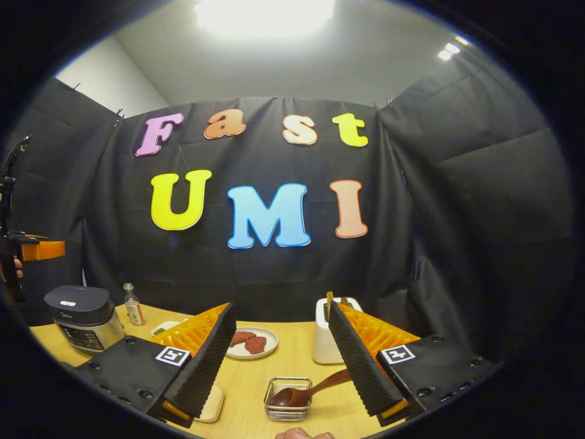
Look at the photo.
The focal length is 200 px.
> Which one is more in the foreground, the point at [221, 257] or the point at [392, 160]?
the point at [221, 257]
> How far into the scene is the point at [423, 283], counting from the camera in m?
about 0.689 m
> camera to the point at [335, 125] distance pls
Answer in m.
about 1.036 m
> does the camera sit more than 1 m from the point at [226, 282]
no
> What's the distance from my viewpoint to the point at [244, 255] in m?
about 0.810 m
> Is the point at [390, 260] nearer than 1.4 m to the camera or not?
yes
